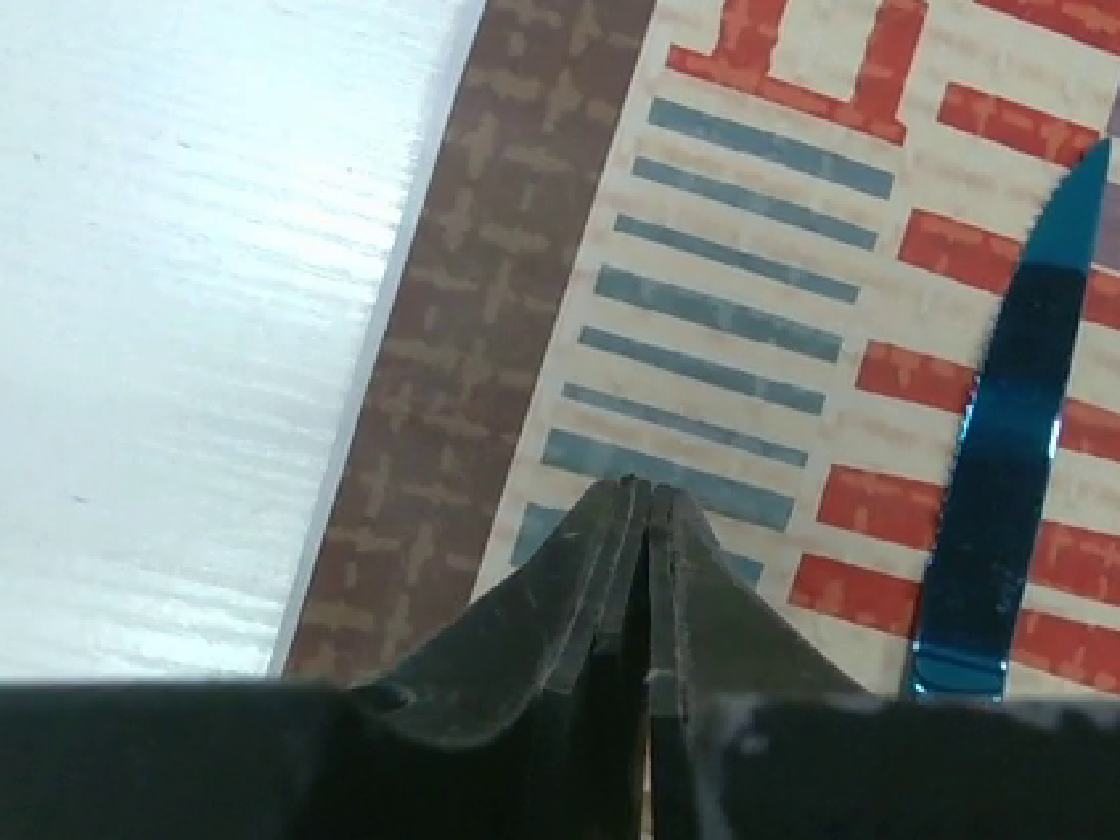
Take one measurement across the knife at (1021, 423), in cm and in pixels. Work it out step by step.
True size ~ 1.8 cm
Edge pixels: (967, 411), (1058, 431)
Size in pixels = sqrt((1058 - 967)**2 + (431 - 411)**2) = 93 px
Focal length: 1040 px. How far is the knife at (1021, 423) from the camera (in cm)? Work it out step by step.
Distance from the camera = focal length * true size / size in pixels = 1040 * 1.8 / 93 = 20.1 cm
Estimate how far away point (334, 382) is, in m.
0.181
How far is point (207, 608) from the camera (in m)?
0.180
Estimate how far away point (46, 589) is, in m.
0.177
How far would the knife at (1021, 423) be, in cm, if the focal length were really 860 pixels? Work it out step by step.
Distance from the camera = focal length * true size / size in pixels = 860 * 1.8 / 93 = 16.6 cm
